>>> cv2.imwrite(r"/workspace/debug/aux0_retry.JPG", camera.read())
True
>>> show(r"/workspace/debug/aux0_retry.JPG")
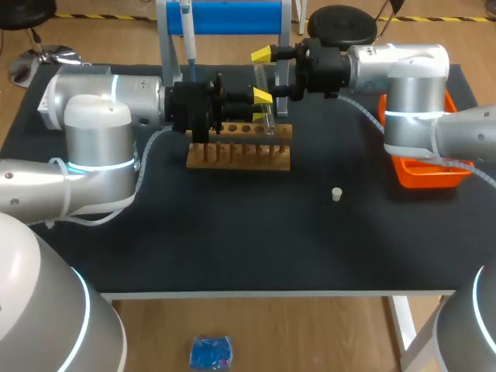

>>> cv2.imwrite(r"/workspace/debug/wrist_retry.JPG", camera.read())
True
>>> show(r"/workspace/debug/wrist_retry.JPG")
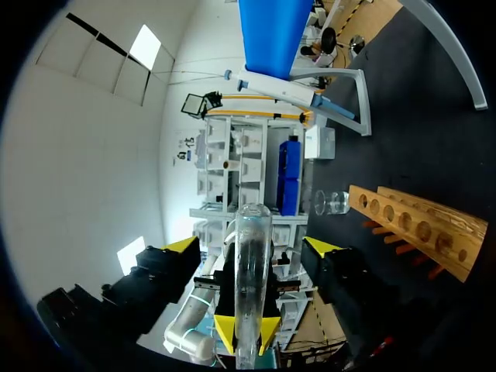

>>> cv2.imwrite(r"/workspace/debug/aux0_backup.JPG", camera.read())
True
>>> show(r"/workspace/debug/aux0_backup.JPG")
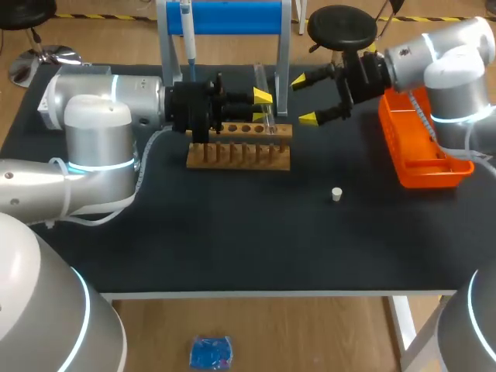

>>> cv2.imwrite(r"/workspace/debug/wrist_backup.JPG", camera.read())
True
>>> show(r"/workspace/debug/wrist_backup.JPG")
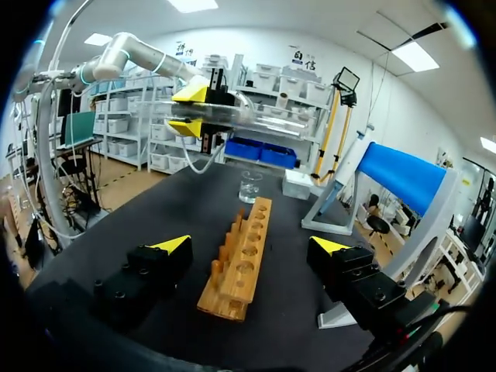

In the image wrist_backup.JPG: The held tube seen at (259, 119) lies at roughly 15cm from the camera.
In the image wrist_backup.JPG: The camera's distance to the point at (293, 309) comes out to 19cm.
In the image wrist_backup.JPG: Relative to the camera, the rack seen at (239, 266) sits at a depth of 18cm.
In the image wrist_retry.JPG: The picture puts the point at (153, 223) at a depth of 227cm.
